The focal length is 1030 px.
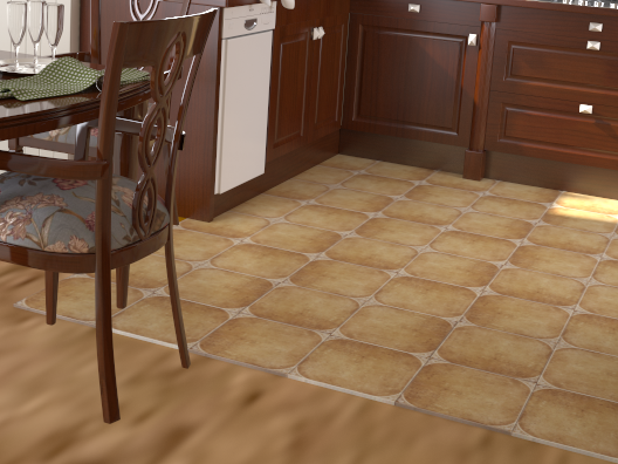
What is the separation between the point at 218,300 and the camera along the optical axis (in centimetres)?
307

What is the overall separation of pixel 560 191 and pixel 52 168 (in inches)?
122

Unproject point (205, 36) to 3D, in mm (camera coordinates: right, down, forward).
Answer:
(-202, -379, 1989)

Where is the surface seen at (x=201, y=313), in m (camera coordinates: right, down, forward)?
(-0.30, 0.23, 2.97)

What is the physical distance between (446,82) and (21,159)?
300 cm

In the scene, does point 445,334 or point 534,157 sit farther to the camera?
point 534,157

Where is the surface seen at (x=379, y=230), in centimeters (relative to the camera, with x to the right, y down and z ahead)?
(26, -1, 381)

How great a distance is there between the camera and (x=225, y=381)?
2604 mm

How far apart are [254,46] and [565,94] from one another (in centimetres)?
142

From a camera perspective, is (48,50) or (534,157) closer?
(48,50)

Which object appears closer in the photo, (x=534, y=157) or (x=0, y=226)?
(x=0, y=226)

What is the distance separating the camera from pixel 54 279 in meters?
2.32

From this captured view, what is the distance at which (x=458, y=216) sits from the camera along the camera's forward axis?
4.04 meters

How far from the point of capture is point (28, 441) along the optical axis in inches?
89.7

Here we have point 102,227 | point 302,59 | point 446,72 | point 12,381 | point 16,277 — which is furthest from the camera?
point 446,72

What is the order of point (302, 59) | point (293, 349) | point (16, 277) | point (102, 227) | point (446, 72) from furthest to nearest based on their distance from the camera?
point (446, 72)
point (302, 59)
point (16, 277)
point (293, 349)
point (102, 227)

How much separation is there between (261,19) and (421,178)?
1.14 metres

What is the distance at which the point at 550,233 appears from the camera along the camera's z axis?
390 cm

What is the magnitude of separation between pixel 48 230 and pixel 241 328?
3.52ft

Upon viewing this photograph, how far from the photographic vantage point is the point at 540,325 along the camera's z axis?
120 inches

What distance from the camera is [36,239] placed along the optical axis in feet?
6.20

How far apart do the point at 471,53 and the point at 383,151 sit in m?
0.63

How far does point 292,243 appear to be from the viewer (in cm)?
360
